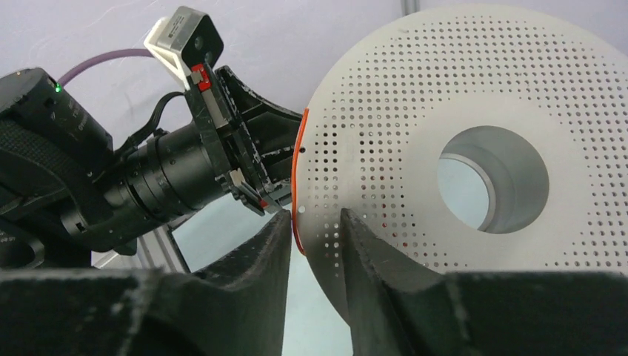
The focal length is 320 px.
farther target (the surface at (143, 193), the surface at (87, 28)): the surface at (87, 28)
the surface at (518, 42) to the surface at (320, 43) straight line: 53.9 centimeters
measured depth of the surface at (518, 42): 17.4 centimeters
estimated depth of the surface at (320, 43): 66.1 centimeters
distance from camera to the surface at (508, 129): 16.1 centimeters
